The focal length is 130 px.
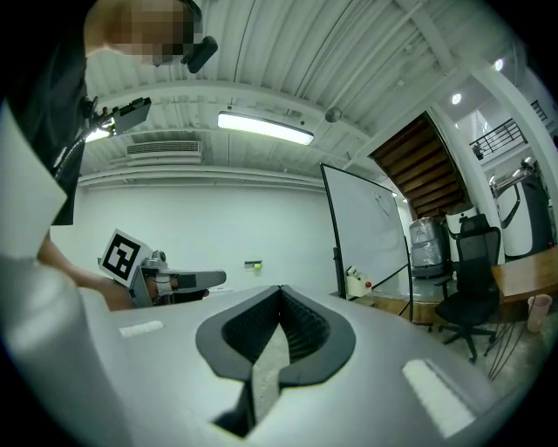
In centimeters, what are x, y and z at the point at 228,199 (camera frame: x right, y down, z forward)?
(-95.8, -42.5, 235.4)

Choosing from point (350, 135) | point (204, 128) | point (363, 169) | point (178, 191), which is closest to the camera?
point (204, 128)

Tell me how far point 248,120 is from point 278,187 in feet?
5.309

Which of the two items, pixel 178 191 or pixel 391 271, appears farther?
pixel 178 191

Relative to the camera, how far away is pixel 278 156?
89.54 inches

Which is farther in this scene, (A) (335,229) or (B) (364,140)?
(B) (364,140)

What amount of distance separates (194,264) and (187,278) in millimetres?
2228

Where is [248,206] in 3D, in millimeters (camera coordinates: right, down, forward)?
(-587, -297, 2434)

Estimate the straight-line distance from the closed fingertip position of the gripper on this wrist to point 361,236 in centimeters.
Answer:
89.5

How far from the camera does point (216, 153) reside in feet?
6.516

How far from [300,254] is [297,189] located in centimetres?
141.0

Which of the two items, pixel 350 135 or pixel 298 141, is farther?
pixel 350 135

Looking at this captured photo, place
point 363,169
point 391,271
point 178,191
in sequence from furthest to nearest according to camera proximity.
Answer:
point 363,169 → point 178,191 → point 391,271

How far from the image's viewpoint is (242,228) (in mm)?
2289

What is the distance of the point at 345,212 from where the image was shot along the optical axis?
2.619 feet

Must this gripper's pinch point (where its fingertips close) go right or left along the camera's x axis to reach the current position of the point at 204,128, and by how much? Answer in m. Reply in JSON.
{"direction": "left", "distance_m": 0.955}

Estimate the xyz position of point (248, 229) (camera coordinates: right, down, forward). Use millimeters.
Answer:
(-557, 125, 2318)

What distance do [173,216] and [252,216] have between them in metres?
1.443

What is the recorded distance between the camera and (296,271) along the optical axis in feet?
7.769

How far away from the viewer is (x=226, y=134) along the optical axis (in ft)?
5.469

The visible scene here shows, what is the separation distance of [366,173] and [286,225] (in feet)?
7.333

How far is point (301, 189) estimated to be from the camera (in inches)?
107.49

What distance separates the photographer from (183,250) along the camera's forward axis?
1.895m

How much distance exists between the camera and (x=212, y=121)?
1.409 metres

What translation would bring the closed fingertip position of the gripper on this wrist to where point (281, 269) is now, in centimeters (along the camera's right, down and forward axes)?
(2.7, 79.5, 218.5)

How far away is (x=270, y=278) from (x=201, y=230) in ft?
4.736

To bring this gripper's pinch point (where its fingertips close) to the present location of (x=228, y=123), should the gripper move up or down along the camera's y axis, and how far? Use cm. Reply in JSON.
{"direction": "up", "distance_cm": 112.7}
